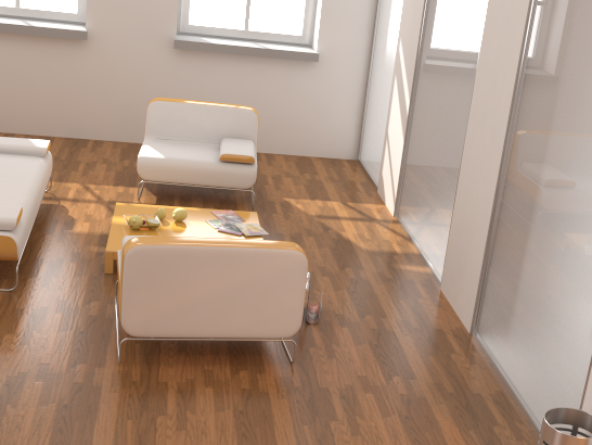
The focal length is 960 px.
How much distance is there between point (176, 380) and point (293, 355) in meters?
0.70

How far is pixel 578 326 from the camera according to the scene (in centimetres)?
421

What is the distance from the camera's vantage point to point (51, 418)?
14.0 ft

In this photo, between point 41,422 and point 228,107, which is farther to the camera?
point 228,107

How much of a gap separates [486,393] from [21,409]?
2.30 m

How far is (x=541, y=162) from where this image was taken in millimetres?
4781

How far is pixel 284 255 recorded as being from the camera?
188 inches

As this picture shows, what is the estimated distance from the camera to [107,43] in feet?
29.1

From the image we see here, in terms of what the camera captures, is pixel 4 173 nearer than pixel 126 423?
No

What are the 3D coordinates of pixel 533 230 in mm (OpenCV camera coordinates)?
(1200, 41, 4814)

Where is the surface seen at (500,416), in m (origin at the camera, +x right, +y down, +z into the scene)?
(1.01, 0.96, 4.70)

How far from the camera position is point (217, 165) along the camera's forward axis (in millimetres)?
7420

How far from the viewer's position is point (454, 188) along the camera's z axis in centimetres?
621

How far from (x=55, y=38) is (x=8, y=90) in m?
0.65

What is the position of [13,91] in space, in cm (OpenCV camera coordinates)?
(-257, -119, 891)

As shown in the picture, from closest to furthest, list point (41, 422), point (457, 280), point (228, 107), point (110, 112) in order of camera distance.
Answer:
point (41, 422) < point (457, 280) < point (228, 107) < point (110, 112)

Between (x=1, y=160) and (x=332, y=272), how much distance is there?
2459 millimetres

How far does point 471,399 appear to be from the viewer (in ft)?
15.9

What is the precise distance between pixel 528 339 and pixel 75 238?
321 cm

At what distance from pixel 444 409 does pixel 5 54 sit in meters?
5.82

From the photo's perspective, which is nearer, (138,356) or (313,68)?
(138,356)

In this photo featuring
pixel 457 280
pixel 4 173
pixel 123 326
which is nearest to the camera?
pixel 123 326

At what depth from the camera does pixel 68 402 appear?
4.42m
